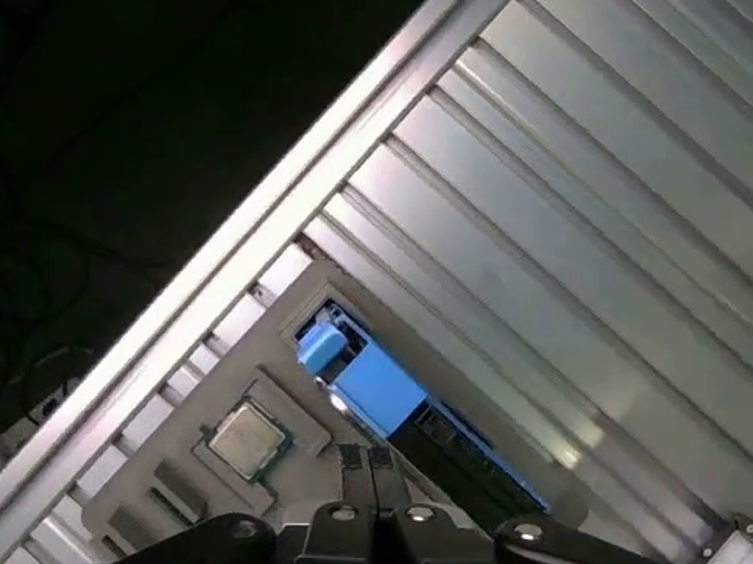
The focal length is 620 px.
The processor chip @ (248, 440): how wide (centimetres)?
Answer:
3.5
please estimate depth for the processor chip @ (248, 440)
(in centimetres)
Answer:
34.3
